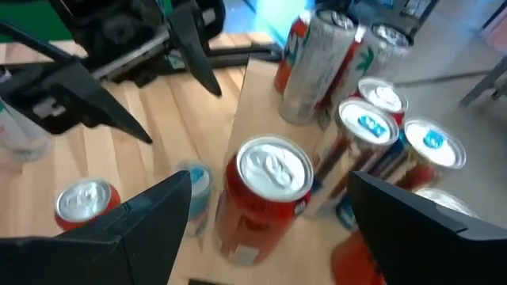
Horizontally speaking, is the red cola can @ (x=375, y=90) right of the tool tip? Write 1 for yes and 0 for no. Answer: 1
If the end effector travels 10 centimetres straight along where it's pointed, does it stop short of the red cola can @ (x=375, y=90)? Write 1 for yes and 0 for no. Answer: 1
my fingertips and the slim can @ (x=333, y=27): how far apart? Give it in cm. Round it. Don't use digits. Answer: Twenty-four centimetres.
